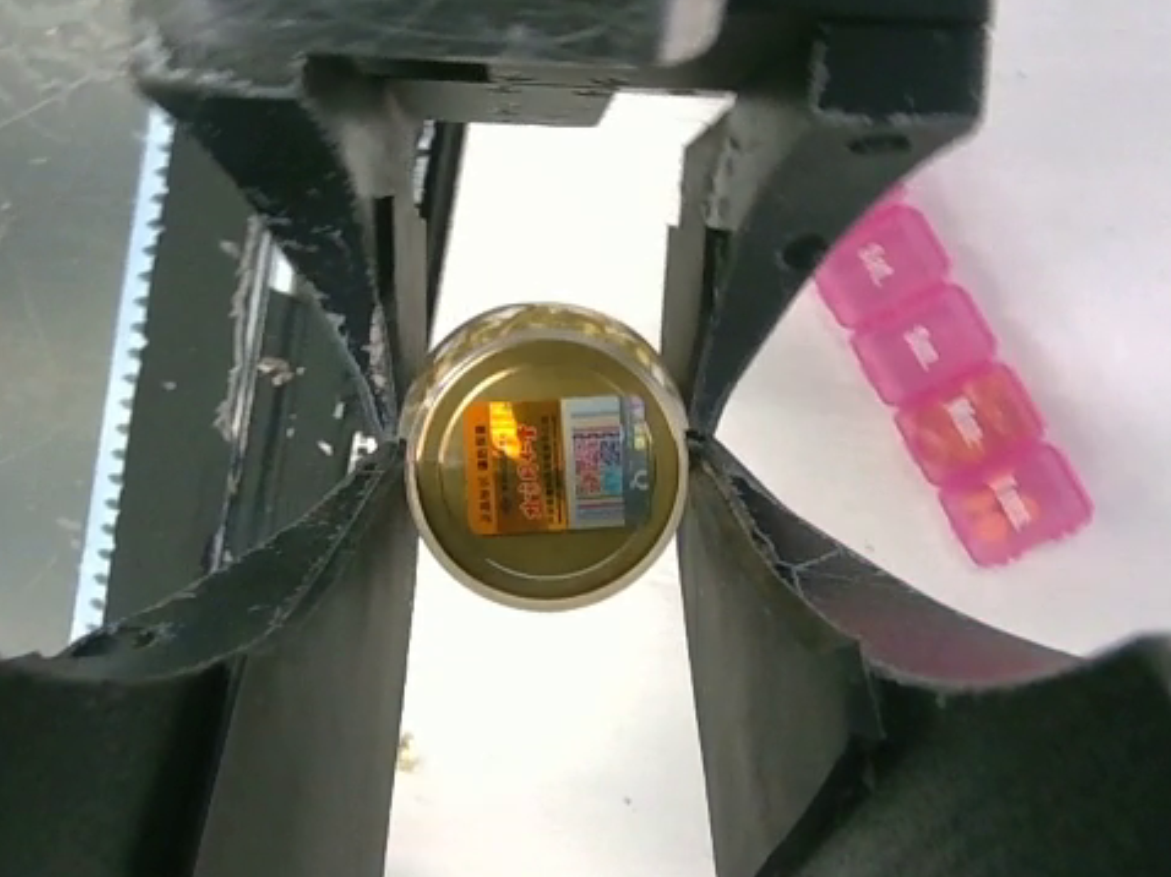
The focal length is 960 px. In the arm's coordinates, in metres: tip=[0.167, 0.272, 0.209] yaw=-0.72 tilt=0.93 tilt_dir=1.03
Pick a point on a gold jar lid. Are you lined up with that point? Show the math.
Gold jar lid: pixel (542, 415)
Spot straight below the gripper: (549, 454)
Error right in the picture ≈ 0.003 m
Error up in the picture ≈ 0.007 m
Picture right, in the arm's axes = (cos(yaw), sin(yaw)) = (cos(-0.72), sin(-0.72)) = (0.752, -0.659)
Picture up, in the arm's axes = (-sin(yaw), cos(yaw)) = (0.659, 0.752)
Move = error right × picture right + error up × picture up = 0.003 × (0.752, -0.659) + 0.007 × (0.659, 0.752) = (0.007, 0.003) m
New position = tip + move = (0.167, 0.272) + (0.007, 0.003) = (0.174, 0.275) m
Distance to move = √(0.007² + 0.003²) = 0.008 m
Lined up (within 0.02 m)? 0.008 < 0.02, so yes
